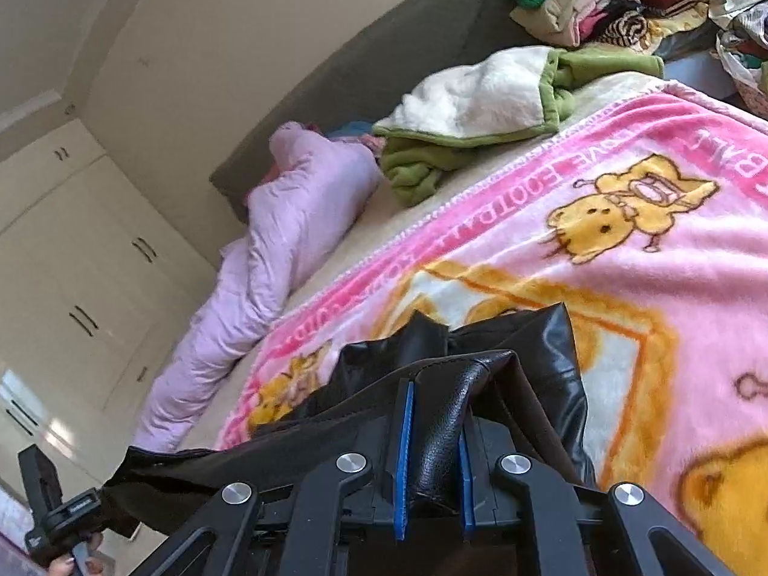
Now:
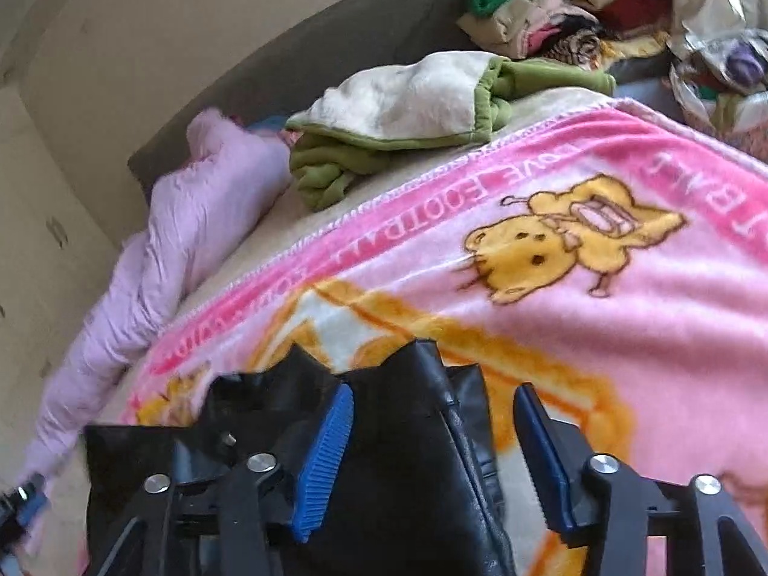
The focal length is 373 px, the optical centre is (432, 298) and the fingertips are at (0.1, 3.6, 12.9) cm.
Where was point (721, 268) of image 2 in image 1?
[744, 222]
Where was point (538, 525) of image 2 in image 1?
[611, 417]
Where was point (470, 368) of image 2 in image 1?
[555, 308]
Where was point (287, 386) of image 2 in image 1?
[413, 344]
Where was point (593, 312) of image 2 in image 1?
[646, 263]
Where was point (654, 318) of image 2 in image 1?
[690, 264]
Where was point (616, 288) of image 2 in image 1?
[663, 244]
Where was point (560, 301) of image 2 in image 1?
[622, 257]
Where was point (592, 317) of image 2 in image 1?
[645, 267]
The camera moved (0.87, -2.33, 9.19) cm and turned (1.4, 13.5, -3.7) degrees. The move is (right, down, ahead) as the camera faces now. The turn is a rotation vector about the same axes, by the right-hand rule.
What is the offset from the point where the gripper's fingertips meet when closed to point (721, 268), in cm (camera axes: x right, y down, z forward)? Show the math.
In image 1: (744, 222)
Lens distortion: too large to triangulate
Depth ≈ 21.7 cm
Right of the camera ≈ 21.8 cm
Down from the camera ≈ -2.3 cm
From the fingertips = (right, down, depth) - fingertips = (21.8, -2.3, 21.7) - (0.1, 3.6, 12.9) = (21.7, -5.9, 8.8) cm
Between the fingers? no
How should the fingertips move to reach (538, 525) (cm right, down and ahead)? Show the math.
In image 1: (611, 417)
Lens distortion: too large to triangulate
Depth ≈ 16.9 cm
Right of the camera ≈ 5.8 cm
Down from the camera ≈ 12.4 cm
From the fingertips = (right, down, depth) - fingertips = (5.8, 12.4, 16.9) - (0.1, 3.6, 12.9) = (5.7, 8.8, 4.0) cm
Between the fingers? no
